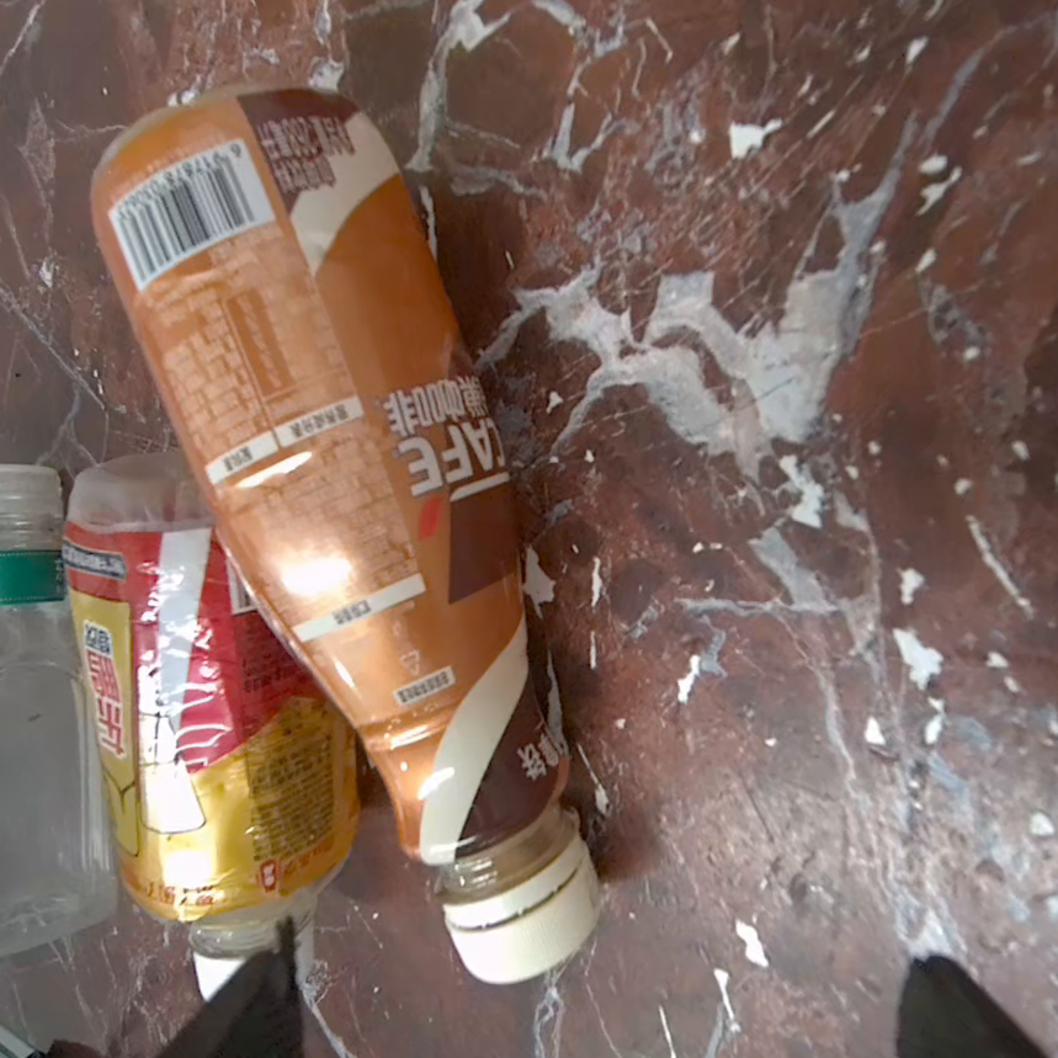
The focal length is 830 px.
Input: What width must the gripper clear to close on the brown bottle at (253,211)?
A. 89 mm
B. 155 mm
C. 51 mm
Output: C
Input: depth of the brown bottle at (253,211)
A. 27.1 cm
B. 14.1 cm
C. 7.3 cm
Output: B
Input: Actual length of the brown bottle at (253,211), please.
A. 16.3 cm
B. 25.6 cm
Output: A
